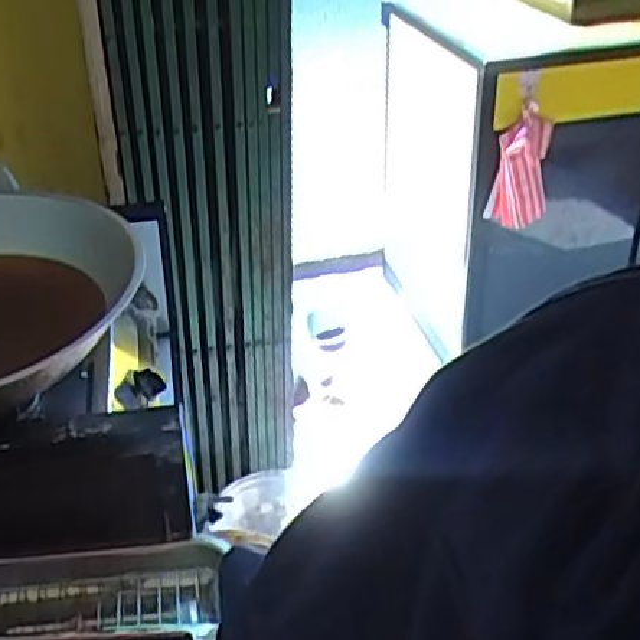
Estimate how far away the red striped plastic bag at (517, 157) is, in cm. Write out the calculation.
Edges: (535, 101), (508, 229)
True size ~ 26.4 cm
Size in pixels = sqrt((535 - 508)**2 + (229 - 101)**2) = 131 px
Focal length ~ 860 px
Distance = focal length * true size / size in pixels = 860 * 26.4 / 131 = 173.3 cm
